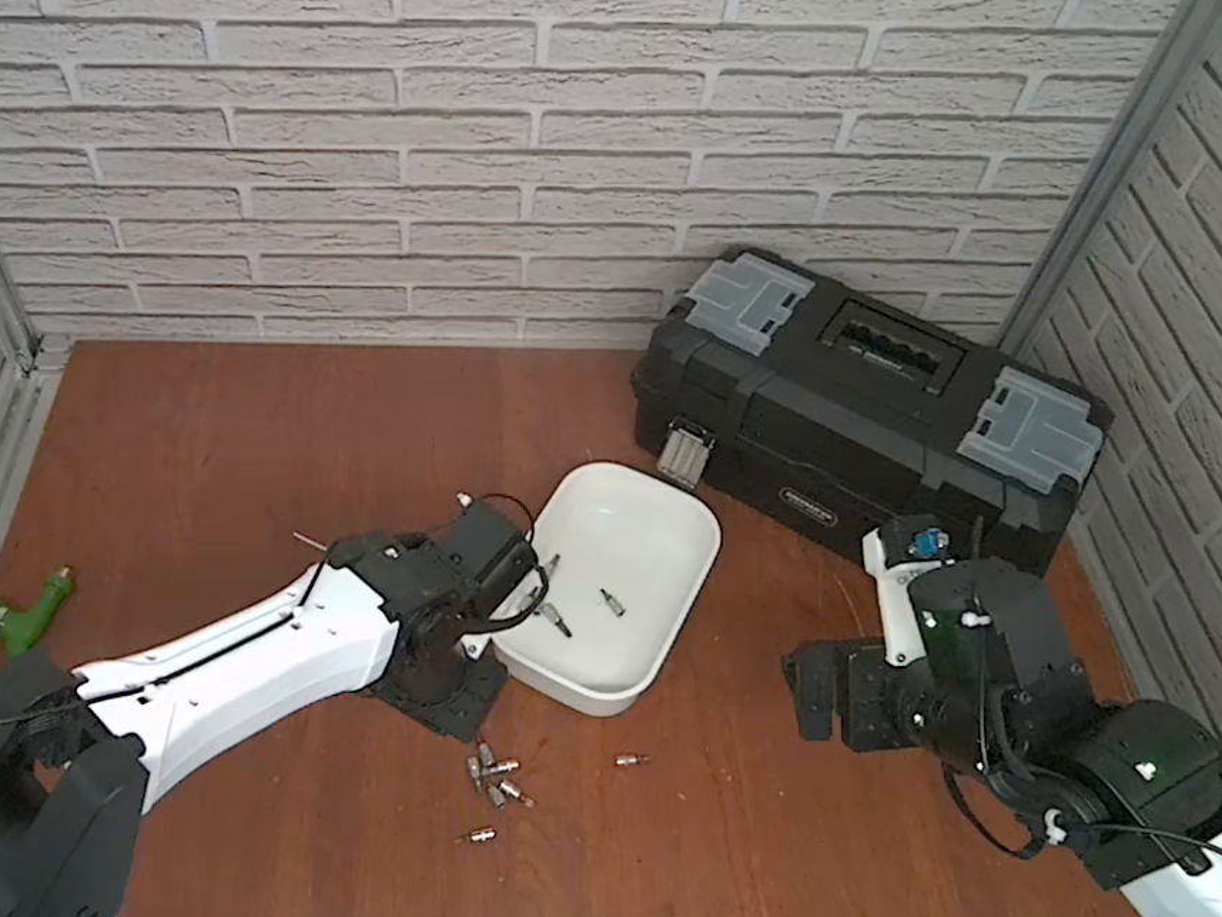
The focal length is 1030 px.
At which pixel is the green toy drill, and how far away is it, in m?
(27, 633), 0.972 m
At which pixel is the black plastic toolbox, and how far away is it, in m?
(991, 459), 0.901 m
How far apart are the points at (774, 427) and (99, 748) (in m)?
0.685
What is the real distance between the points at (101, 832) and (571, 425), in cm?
79.5
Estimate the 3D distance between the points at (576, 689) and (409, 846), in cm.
19.1
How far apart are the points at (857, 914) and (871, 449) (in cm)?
38.9
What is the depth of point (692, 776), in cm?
90.4
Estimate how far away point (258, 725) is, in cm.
53.9
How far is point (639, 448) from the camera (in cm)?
111.2
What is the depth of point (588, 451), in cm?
113.1
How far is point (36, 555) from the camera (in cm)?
104.6
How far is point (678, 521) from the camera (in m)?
1.016
